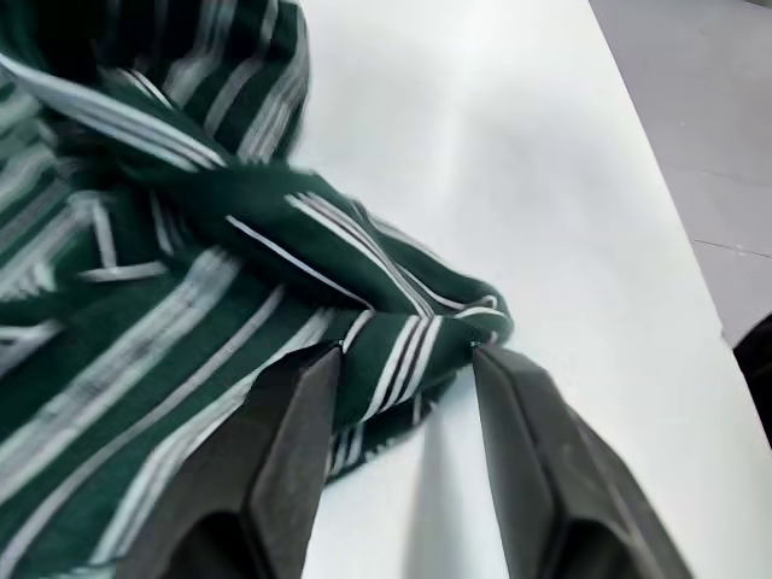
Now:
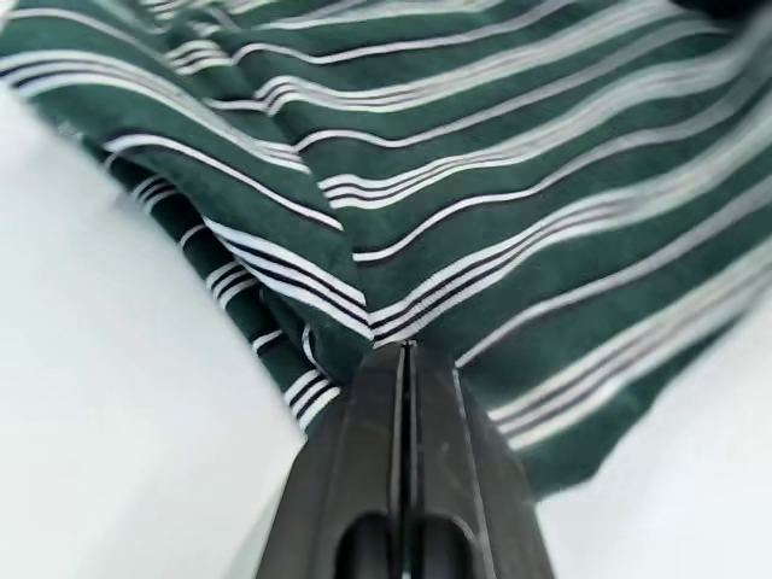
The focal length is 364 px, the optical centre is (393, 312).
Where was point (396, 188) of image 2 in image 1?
out of view
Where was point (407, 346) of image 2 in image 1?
moved
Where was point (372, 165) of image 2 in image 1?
out of view
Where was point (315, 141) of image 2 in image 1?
out of view
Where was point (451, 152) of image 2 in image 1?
out of view
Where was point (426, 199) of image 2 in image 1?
out of view
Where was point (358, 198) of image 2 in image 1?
out of view
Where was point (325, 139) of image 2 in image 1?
out of view
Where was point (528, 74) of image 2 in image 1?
out of view
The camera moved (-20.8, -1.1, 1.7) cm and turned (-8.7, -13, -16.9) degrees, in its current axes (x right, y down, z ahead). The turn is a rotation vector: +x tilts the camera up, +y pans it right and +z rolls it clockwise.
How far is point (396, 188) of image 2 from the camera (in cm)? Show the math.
Match in image 1: out of view, so can't triangulate
Depth ≈ 12.1 cm
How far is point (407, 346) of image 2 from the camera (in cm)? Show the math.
Match in image 1: it moved, so can't triangulate
Depth ≈ 8.1 cm
